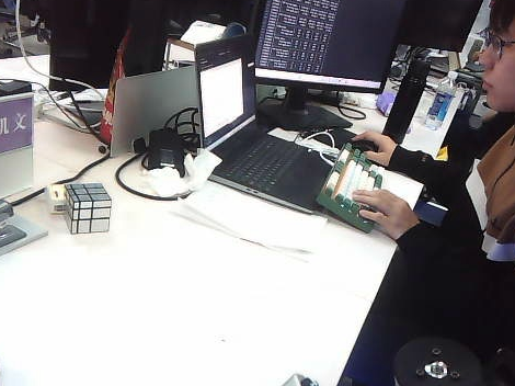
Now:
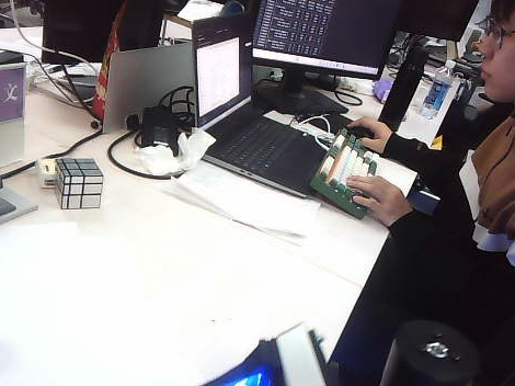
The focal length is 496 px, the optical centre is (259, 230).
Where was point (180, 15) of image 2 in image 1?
[183, 39]
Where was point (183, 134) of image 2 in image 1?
[189, 155]
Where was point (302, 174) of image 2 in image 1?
[309, 191]
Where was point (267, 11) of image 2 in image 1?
[269, 31]
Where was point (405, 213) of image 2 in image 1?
[413, 225]
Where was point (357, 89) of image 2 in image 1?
[361, 103]
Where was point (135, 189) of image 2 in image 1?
[143, 211]
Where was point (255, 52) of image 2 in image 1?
[258, 71]
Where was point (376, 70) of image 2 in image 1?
[379, 84]
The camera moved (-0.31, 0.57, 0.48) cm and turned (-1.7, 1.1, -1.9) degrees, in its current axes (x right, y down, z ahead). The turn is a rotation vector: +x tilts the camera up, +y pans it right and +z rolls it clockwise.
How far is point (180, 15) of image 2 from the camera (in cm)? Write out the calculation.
In image 1: (183, 39)
Lens distortion: small
Without the rotation = (183, 39) rotated by (1.7, -1.1, 1.9) degrees = (179, 19)
Disparity in y = 19 − 15 = 4 px, too small to triangulate
Depth by eye ≈ 138.0 cm
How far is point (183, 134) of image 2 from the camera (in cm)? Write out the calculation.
In image 1: (189, 155)
Lens distortion: small
Without the rotation = (189, 155) rotated by (1.7, -1.1, 1.9) degrees = (182, 137)
Disparity in y = 137 − 134 = 3 px, too small to triangulate
Depth by eye ≈ 101.1 cm
